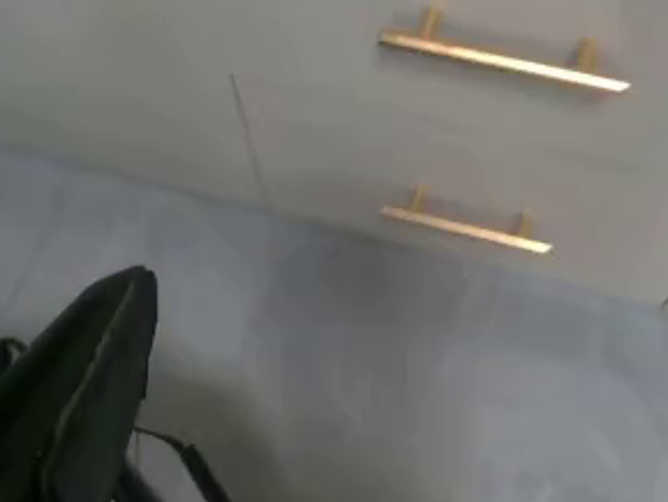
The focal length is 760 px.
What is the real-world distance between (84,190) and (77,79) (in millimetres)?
218

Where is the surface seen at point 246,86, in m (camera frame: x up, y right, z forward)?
(0.130, -0.069, 0.621)

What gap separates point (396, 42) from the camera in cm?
48.6

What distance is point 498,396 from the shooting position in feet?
2.565

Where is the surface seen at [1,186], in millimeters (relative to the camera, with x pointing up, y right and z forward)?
(73, -383, 911)

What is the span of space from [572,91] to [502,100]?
0.050 metres

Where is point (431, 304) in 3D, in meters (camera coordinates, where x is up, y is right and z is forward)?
(-0.059, 0.108, 0.826)

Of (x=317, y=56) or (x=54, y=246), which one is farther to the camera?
(x=54, y=246)

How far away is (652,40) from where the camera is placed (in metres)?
0.438

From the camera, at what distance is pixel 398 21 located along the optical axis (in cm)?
49.5

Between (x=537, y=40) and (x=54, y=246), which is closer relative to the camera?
(x=537, y=40)

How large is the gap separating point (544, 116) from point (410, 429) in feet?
1.238

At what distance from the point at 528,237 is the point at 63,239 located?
52.1 cm

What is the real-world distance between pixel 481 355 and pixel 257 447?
256 mm

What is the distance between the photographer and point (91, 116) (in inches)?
30.22

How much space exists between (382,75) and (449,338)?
353 mm

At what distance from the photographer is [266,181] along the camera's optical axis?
2.537 ft

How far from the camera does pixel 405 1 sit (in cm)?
47.6

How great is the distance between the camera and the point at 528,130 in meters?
0.556

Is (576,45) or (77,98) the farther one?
(77,98)

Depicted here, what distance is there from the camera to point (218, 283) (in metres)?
0.850
